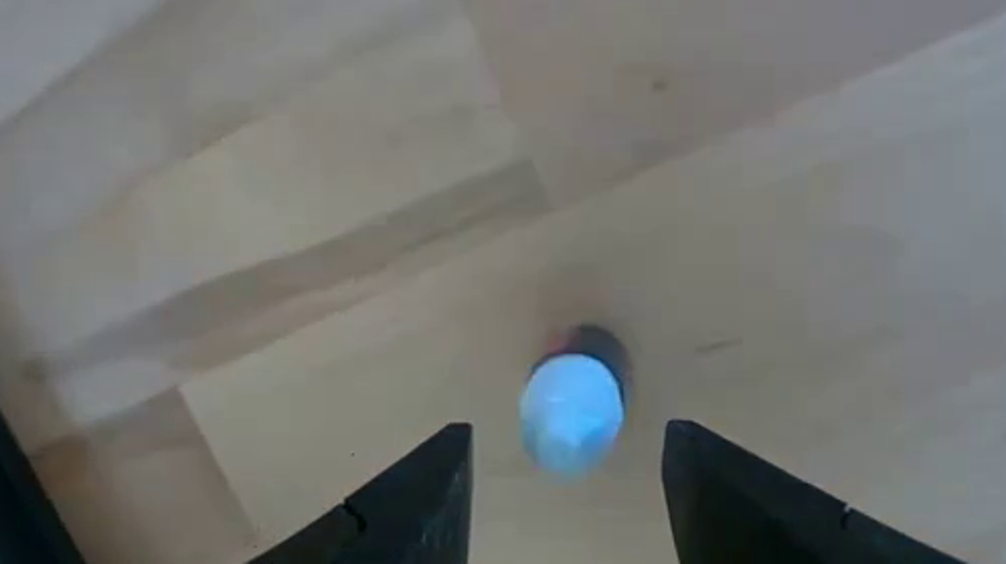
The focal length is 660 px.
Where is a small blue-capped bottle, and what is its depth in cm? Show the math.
Location: (569, 405)
Edges: (531, 378), (622, 423)
Span in the image = √((622 - 531)² + (423 - 378)²) = 102 px
True span ≈ 1.9 cm
Distance from the camera = focal length · true span / span in the image = 660 · 1.9 / 102 = 12.3 cm
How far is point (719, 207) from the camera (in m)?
0.128
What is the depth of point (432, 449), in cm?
9.1
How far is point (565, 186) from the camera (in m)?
0.133
